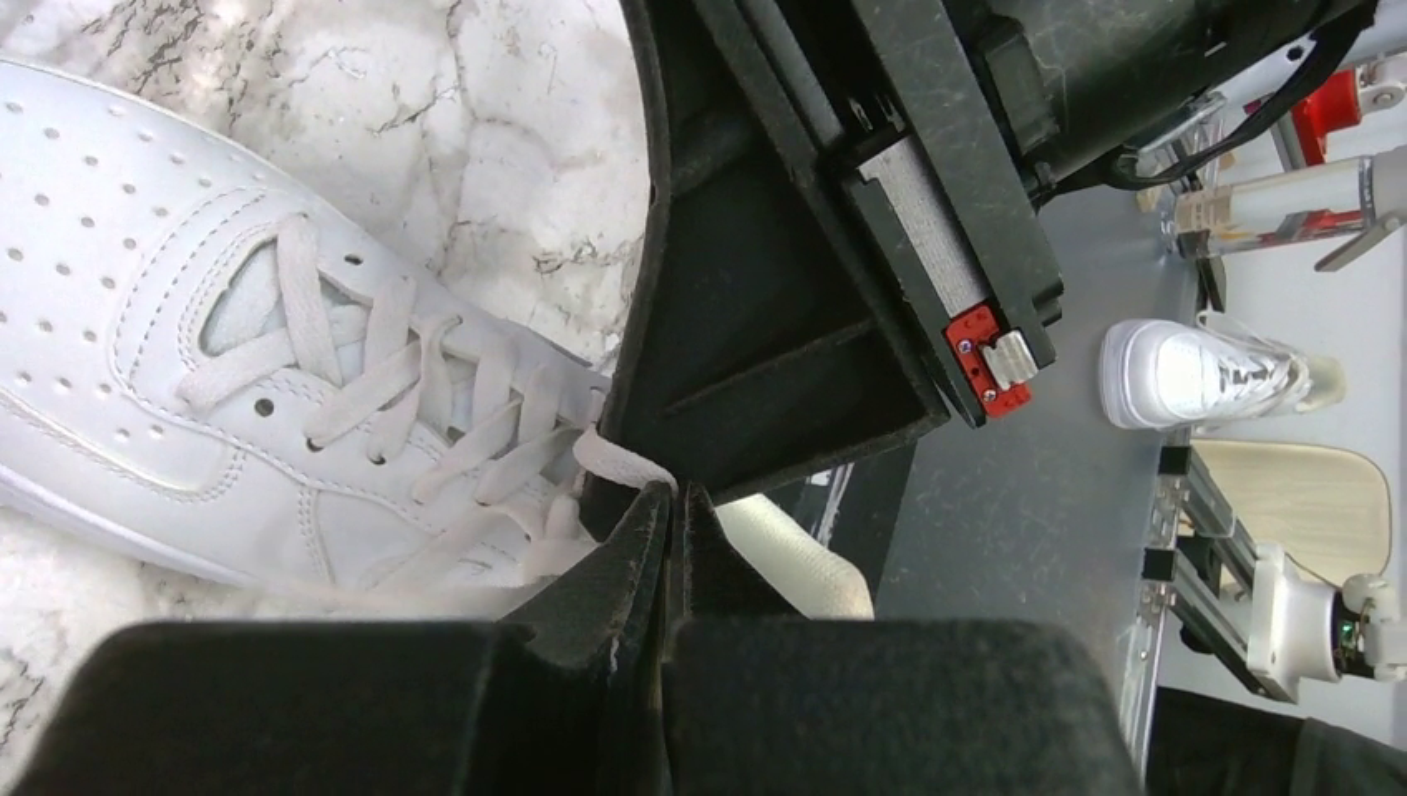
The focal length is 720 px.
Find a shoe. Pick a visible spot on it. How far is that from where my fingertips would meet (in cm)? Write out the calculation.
Where the fingertips would meet: pixel (675, 497), depth ≈ 14.9 cm
Shoe: pixel (286, 423), depth ≈ 15.8 cm
Forward = object depth - fingertip depth = 15.8 - 14.9 = 0.9 cm
Right of the fingertips ≈ -8.7 cm
Down from the fingertips ≈ -1.5 cm
Total distance = sqrt(forward^2 + right^2 + down^2) = sqrt(0.9^2 + (-8.7)^2 + (-1.5)^2) = 8.9 cm
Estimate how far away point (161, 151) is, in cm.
15.6
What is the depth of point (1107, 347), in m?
0.625
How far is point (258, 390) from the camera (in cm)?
15.6
